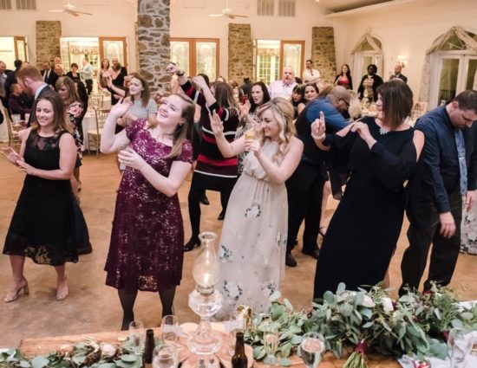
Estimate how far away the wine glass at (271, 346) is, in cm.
170.3
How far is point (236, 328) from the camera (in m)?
1.710
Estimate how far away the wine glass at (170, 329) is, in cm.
167.6
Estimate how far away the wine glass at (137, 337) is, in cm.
167.2
